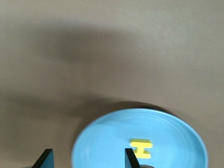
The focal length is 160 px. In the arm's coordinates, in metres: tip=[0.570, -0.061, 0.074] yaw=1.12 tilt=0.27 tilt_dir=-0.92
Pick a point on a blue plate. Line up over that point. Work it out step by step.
Blue plate: pixel (102, 160)
Spot straight below the gripper: (96, 124)
Offset right in the image ≈ 0.007 m
Offset up in the image ≈ -0.078 m
Image right, in the arm's axes = (cos(yaw), sin(yaw)) = (cos(1.12), sin(1.12)) = (0.436, 0.900)
Image up, in the arm's axes = (-sin(yaw), cos(yaw)) = (-0.900, 0.436)
Move = offset right * image right + offset up * image up = 0.007 * (0.436, 0.900) + (-0.078) * (-0.900, 0.436) = (0.073, -0.028) m
Target = tip + move = (0.570, -0.061) + (0.073, -0.028) = (0.643, -0.089) m
Distance to move = sqrt(0.073^2 + (-0.028)^2) = 0.078 m
Lined up already (within 0.02 m)? 0.078 >= 0.02, so no
